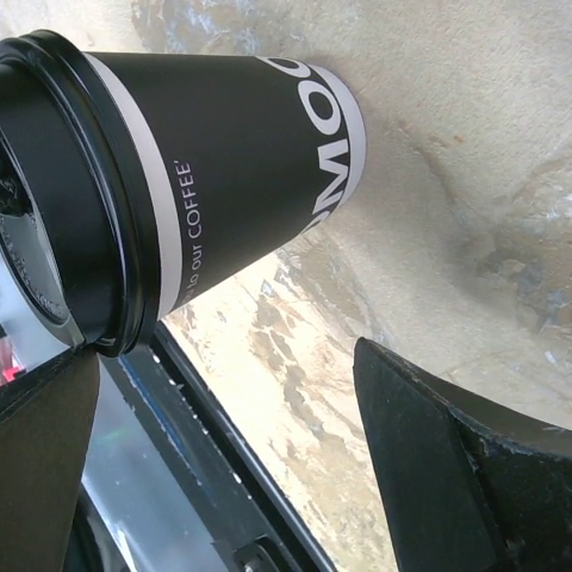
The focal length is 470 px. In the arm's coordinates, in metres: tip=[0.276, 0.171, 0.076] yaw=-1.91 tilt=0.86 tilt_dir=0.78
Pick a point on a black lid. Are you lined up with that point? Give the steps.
Black lid: at (47, 203)
Going straight down, the gripper lands at: (366, 270)
Gap right in the picture ≈ -0.008 m
Gap up in the picture ≈ 0.058 m
Picture right, in the arm's axes = (cos(yaw), sin(yaw)) = (cos(-1.91), sin(-1.91)) = (-0.333, -0.943)
Picture up, in the arm's axes = (-sin(yaw), cos(yaw)) = (0.943, -0.333)
Move = gap right · picture right + gap up · picture up = -0.008 · (-0.333, -0.943) + 0.058 · (0.943, -0.333) = (0.057, -0.012) m
Goal = tip + move = (0.276, 0.171) + (0.057, -0.012) = (0.333, 0.159) m
Distance to move = √(0.057² + (-0.012)²) = 0.058 m
Lined up (within 0.02 m)? 0.058 ≥ 0.02, so no
